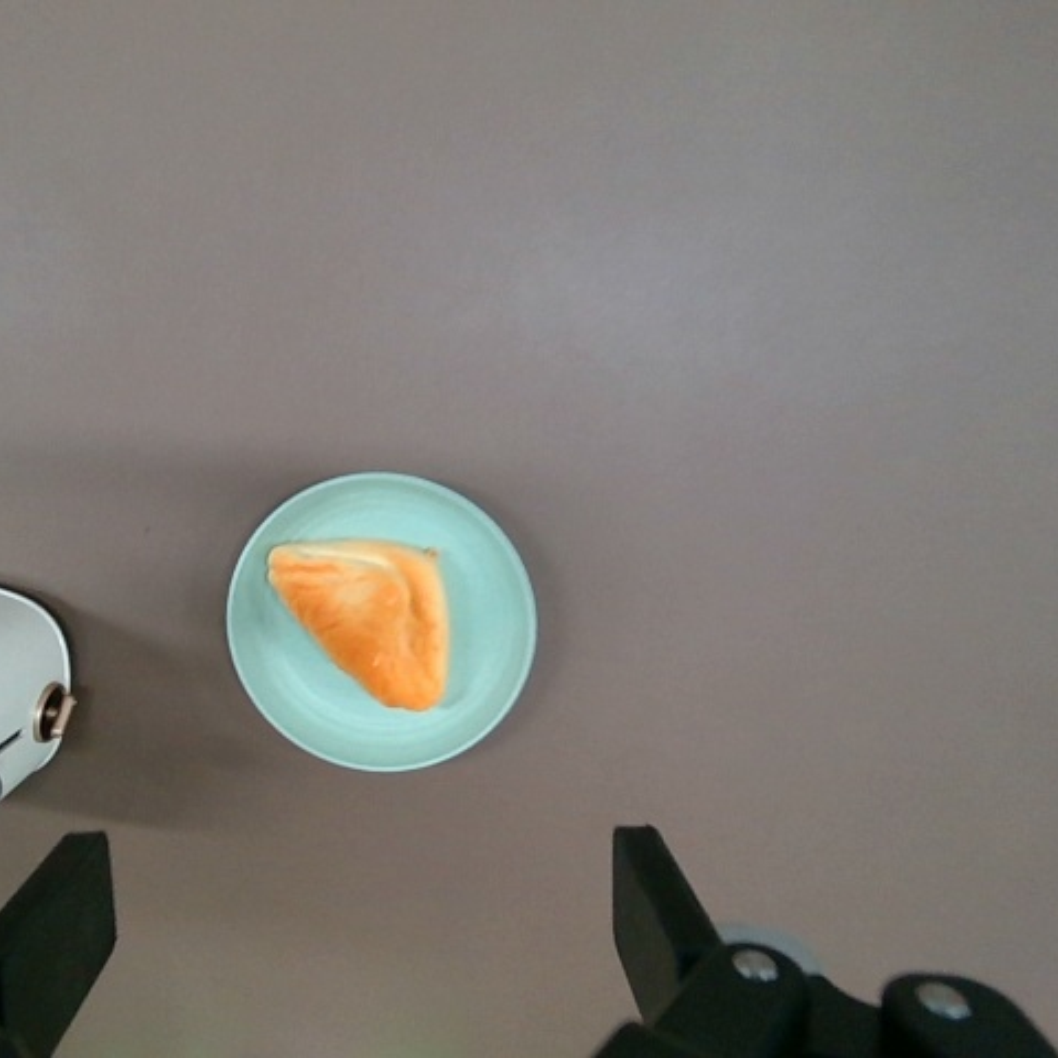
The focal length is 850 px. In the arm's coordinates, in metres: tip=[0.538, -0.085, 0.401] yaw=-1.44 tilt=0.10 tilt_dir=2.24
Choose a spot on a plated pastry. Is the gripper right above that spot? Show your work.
Plated pastry: pixel (364, 622)
Going straight down, the gripper lands at: (461, 505)
Offset right in the picture: about -0.058 m
Offset up in the picture: about -0.067 m
Picture right, in the arm's axes = (cos(yaw), sin(yaw)) = (cos(-1.44), sin(-1.44)) = (0.130, -0.991)
Picture up, in the arm's axes = (-sin(yaw), cos(yaw)) = (0.991, 0.130)
Move = offset right * picture right + offset up * picture up = -0.058 * (0.130, -0.991) + (-0.067) * (0.991, 0.130) = (-0.074, 0.049) m
New position = tip + move = (0.538, -0.085) + (-0.074, 0.049) = (0.464, -0.036) m
Length of the move = sqrt((-0.074)^2 + 0.049^2) = 0.089 m
Lined up (within 0.02 m)? 0.089 >= 0.02, so no
